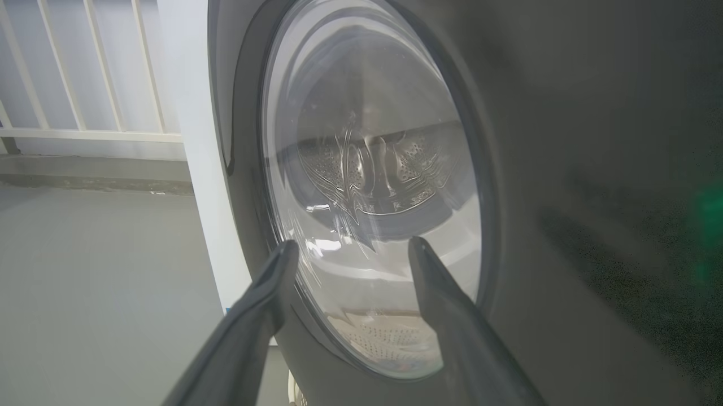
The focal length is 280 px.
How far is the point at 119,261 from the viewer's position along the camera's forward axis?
0.79 m

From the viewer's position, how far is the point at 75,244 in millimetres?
831

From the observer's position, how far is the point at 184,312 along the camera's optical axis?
65.7cm

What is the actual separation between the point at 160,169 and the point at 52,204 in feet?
1.26

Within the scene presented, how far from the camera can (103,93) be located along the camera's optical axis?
1035 millimetres

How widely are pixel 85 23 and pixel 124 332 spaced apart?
105.2cm

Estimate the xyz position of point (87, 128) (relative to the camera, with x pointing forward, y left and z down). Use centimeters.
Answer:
(108.5, 108.3, -26.0)

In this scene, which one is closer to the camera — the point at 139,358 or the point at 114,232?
the point at 139,358

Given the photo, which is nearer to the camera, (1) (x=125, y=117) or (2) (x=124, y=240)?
(2) (x=124, y=240)

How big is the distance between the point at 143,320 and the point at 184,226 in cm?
40.2

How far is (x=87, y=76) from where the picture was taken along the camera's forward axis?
1.00 meters

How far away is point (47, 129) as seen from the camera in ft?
3.51

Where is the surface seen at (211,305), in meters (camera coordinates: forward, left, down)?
(0.682, 0.361, 0.271)

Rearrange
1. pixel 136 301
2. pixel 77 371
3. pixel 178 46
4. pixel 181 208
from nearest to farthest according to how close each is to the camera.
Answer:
pixel 178 46
pixel 77 371
pixel 136 301
pixel 181 208

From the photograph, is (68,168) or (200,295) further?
(68,168)

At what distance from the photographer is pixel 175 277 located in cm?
75.7

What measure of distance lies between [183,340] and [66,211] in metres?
0.83

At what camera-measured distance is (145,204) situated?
3.555 feet

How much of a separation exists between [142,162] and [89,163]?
0.688ft

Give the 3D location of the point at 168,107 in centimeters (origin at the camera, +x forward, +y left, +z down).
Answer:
(108.6, 74.6, -33.8)

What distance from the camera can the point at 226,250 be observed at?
0.47 metres

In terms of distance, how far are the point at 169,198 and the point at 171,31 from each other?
3.243 ft

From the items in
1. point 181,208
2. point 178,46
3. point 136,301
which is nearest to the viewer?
point 178,46
